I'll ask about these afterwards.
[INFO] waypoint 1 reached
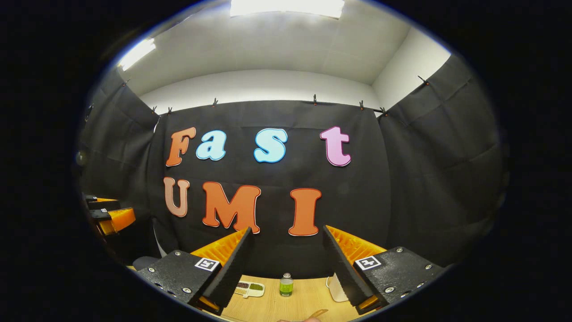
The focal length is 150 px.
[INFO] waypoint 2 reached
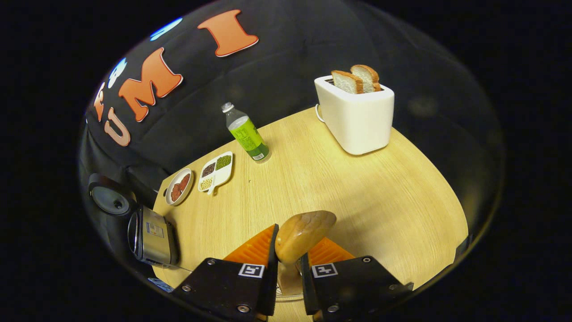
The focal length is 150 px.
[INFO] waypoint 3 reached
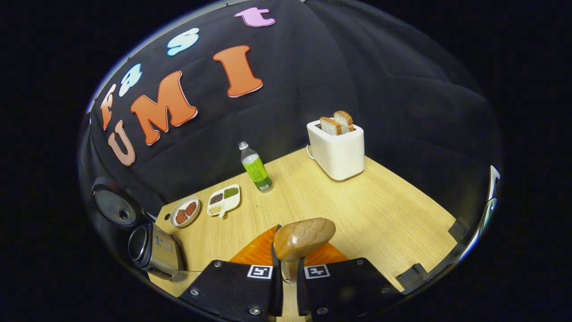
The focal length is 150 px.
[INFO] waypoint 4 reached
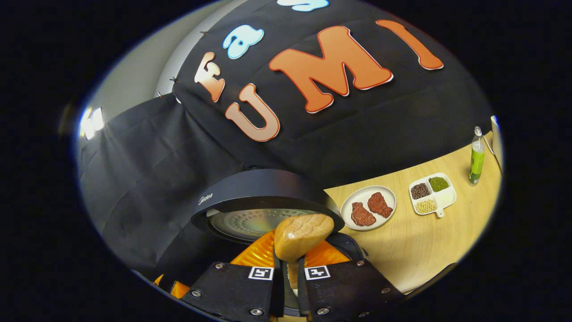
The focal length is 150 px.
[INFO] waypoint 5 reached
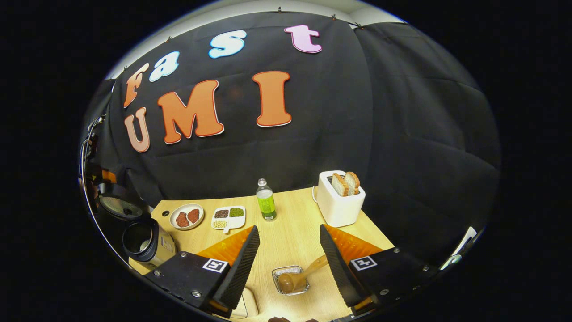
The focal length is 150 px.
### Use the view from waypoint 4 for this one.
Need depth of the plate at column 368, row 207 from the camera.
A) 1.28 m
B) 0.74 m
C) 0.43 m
C

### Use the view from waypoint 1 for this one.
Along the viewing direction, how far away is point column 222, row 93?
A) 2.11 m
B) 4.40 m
A

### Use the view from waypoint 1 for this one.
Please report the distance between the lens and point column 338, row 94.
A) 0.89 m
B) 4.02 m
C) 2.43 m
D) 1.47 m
C

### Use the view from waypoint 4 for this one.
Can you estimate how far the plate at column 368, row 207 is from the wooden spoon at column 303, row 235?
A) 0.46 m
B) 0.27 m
A

